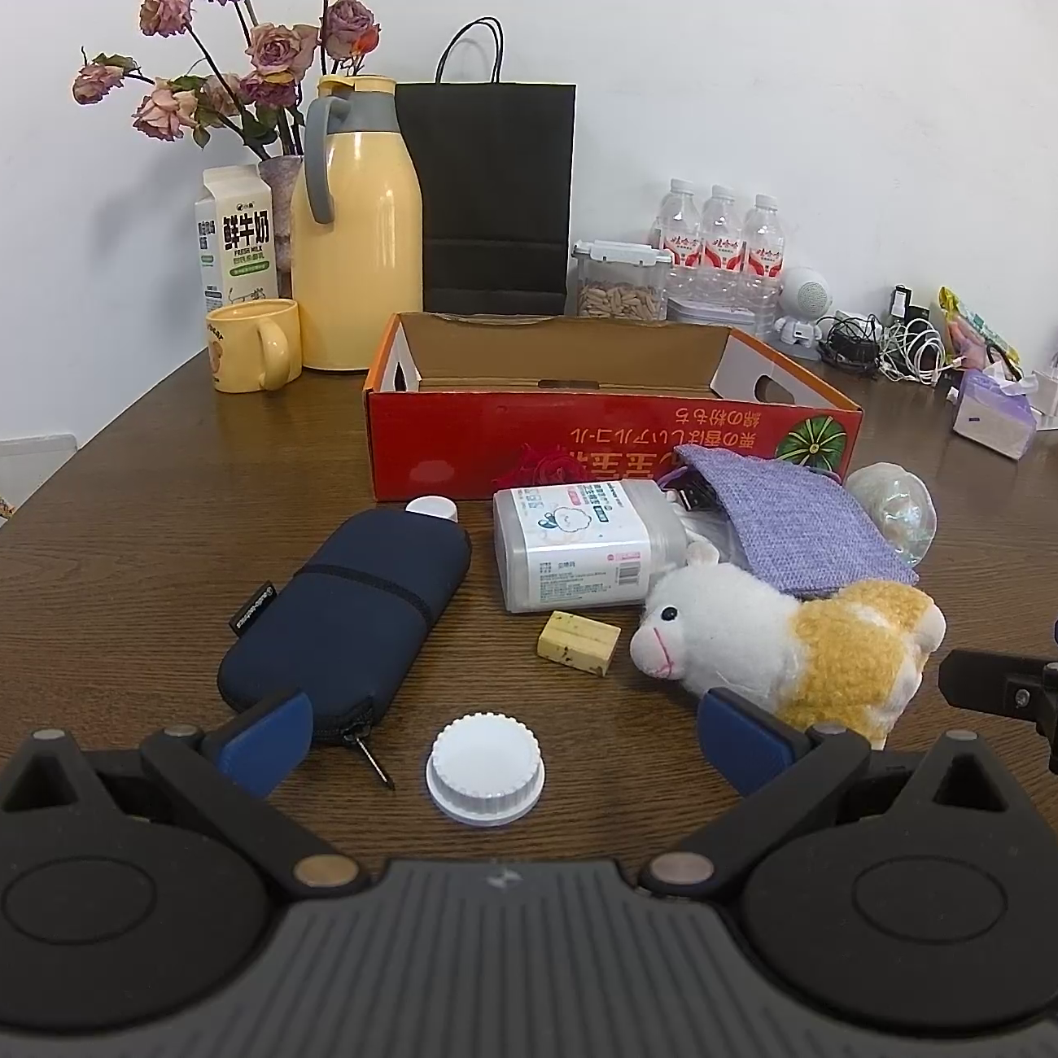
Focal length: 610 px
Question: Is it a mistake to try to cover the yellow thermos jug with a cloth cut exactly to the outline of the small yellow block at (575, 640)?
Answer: Yes

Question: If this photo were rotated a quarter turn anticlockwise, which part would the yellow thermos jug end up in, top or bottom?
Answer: Bottom

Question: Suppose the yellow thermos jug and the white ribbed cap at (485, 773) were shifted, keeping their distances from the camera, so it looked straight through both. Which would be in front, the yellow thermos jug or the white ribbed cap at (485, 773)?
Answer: The white ribbed cap

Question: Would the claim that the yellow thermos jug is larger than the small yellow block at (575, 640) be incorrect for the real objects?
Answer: No

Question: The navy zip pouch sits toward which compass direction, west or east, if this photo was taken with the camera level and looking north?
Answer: West

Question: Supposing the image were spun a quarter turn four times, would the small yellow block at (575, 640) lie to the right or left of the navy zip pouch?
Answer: Right

